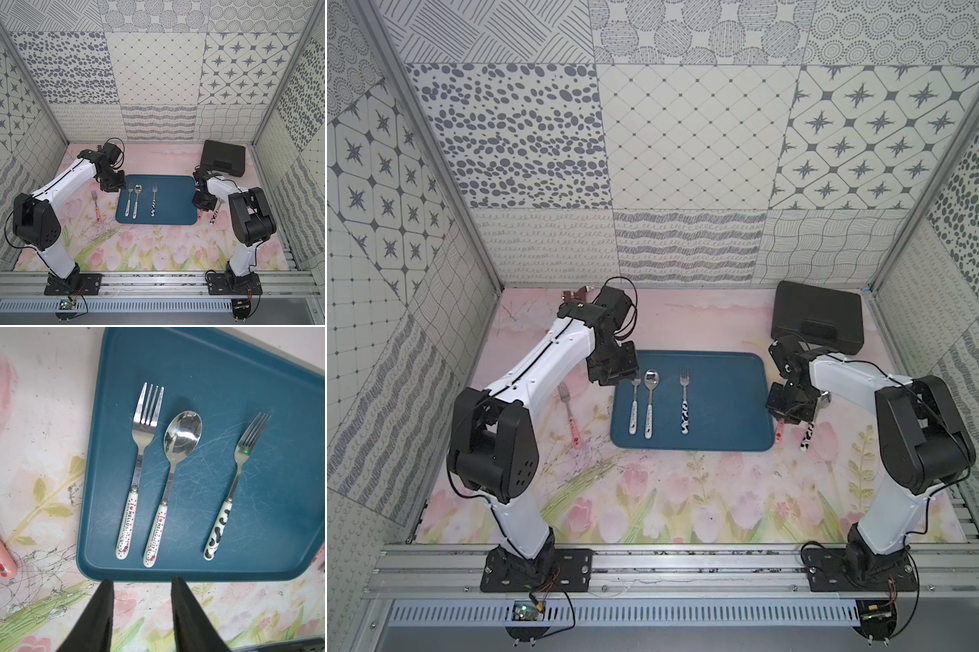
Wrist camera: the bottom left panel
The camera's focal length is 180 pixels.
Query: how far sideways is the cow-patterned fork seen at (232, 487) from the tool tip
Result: right by 111 millimeters
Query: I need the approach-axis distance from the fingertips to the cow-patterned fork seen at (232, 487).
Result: 138 millimeters
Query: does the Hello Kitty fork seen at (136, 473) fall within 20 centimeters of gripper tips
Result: yep
